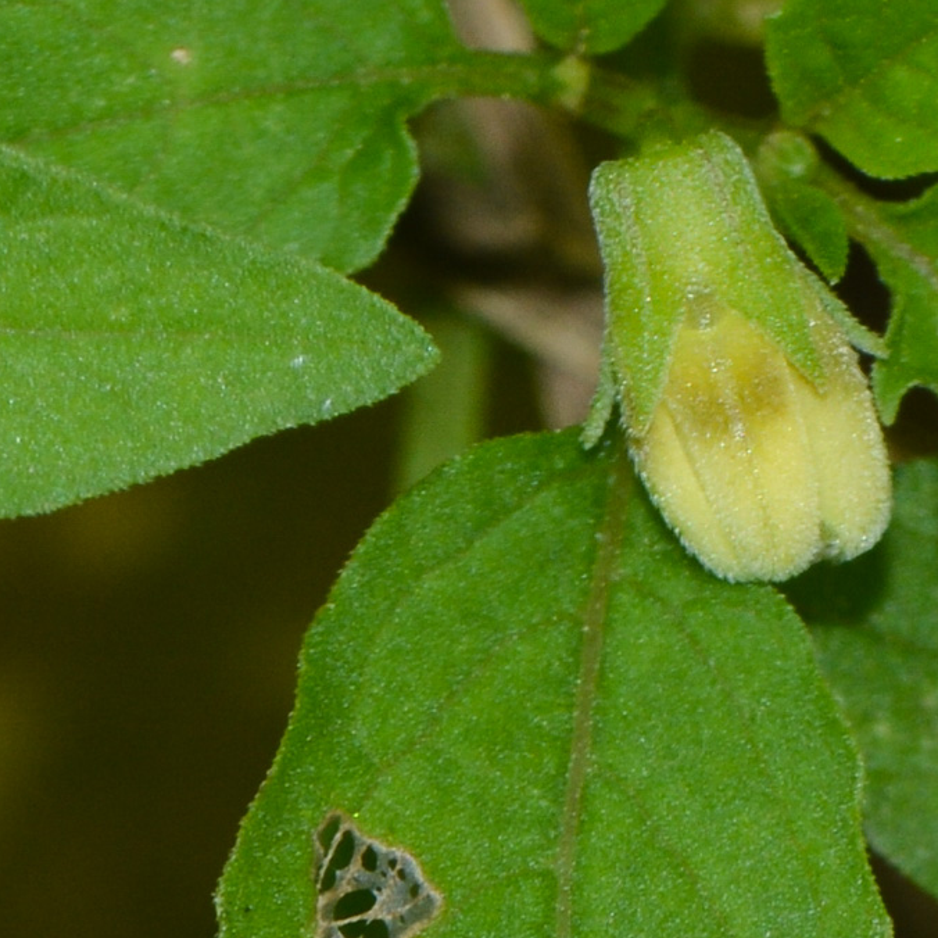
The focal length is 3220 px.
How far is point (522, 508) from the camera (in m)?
0.108
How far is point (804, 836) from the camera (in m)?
0.104
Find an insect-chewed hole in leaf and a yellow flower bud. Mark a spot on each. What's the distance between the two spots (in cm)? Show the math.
Insect-chewed hole in leaf: pixel (354, 933), depth ~ 10.7 cm
Yellow flower bud: pixel (733, 371), depth ~ 10.2 cm
Difference in the image plane ~ 2.2 cm
Depth difference = 10.7 - 10.2 = 0.5 cm
Total distance = sqrt(difference in the image plane**2 + depth difference**2) = sqrt(2.2**2 + 0.5**2) = 2.3 cm
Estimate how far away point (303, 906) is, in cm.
10.3
